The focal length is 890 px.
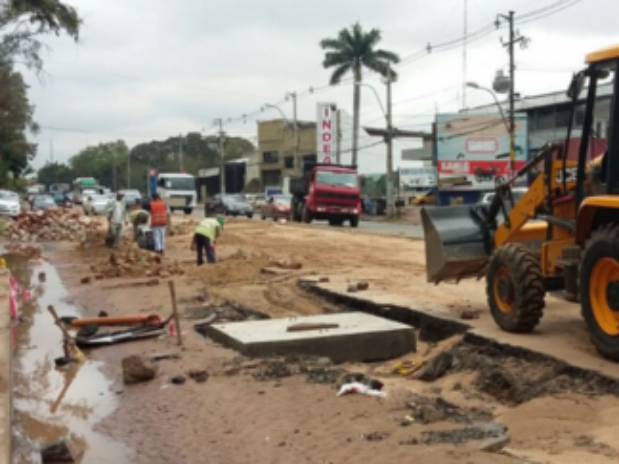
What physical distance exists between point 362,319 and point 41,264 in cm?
1442

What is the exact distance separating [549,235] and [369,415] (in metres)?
3.55

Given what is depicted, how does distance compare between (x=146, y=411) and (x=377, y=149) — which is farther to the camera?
(x=377, y=149)

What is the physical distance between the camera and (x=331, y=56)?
207 feet

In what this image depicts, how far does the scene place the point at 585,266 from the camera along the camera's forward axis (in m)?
7.86

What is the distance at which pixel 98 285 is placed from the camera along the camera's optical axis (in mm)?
17537

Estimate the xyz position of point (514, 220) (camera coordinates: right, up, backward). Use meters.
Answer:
(2.31, 0.13, -9.81)

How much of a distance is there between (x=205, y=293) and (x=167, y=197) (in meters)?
40.0

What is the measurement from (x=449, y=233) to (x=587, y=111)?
257 cm

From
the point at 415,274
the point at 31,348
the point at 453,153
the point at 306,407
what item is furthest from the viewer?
the point at 453,153

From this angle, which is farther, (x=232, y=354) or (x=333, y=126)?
(x=333, y=126)

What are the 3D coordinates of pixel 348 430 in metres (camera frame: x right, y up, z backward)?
(0.29, -1.44, -6.40)

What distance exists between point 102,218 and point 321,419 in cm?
4211

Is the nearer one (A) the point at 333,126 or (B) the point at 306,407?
(B) the point at 306,407

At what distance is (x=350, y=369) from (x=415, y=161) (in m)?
69.6

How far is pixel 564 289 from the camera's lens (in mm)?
9042

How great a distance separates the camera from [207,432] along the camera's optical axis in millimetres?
6826

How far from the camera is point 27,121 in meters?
66.4

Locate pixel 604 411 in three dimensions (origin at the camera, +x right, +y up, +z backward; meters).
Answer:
(2.22, -1.35, -6.48)

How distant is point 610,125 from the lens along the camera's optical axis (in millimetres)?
7844

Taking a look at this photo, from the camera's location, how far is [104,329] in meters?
11.4

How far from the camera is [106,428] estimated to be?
24.3 ft

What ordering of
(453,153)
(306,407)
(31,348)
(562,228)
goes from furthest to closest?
(453,153)
(31,348)
(562,228)
(306,407)
